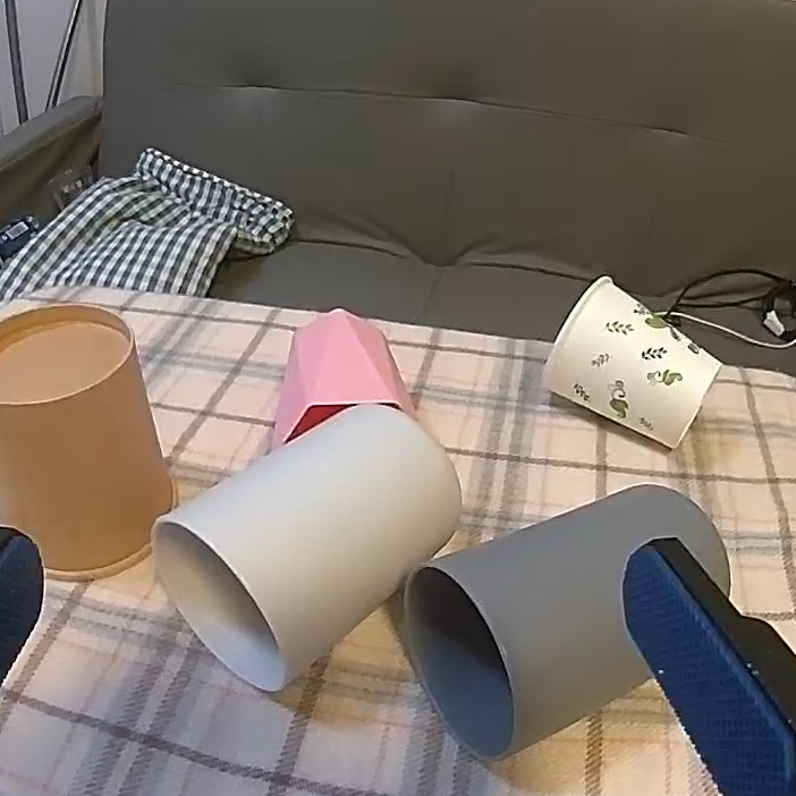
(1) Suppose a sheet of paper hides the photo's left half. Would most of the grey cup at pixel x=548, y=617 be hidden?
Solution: No
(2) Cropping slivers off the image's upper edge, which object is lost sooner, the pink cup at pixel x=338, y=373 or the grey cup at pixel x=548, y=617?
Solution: The pink cup
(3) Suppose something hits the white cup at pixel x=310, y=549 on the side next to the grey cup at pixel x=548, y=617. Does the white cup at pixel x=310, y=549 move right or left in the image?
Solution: Left
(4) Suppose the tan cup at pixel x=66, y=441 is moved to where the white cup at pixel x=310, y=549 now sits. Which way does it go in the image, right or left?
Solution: Right
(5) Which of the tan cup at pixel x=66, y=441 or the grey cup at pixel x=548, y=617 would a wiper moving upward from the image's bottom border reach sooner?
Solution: The grey cup
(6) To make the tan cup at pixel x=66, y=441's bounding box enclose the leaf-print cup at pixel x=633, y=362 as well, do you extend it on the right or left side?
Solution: Right
